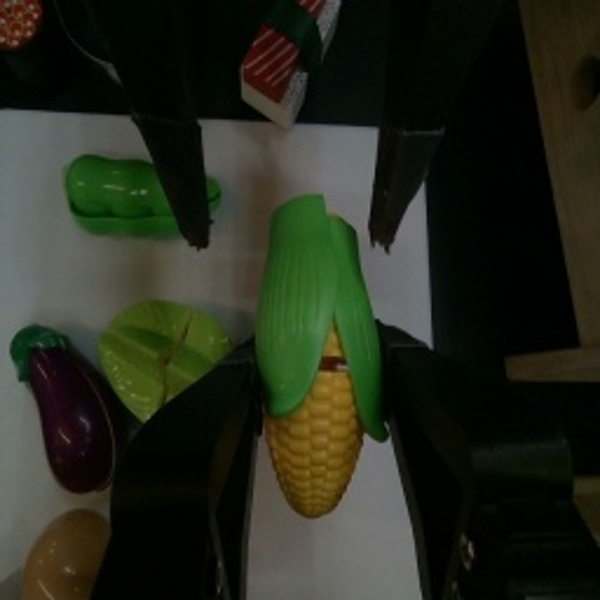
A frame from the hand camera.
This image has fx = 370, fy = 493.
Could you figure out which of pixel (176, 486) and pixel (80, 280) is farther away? pixel (80, 280)
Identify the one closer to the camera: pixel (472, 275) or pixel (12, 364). pixel (12, 364)
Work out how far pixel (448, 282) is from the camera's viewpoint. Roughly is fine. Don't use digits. ten inches
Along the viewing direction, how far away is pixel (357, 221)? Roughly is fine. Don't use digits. ten inches
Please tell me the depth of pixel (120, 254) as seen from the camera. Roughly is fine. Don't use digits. nine inches
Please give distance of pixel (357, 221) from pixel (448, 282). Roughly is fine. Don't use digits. three inches
